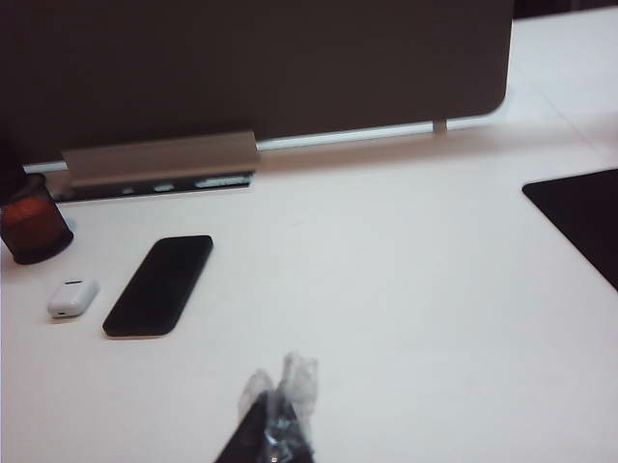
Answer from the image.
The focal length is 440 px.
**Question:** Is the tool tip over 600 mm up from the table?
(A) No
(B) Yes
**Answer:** (A) No

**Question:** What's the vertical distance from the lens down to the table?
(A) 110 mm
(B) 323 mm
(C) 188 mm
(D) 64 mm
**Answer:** (B) 323 mm

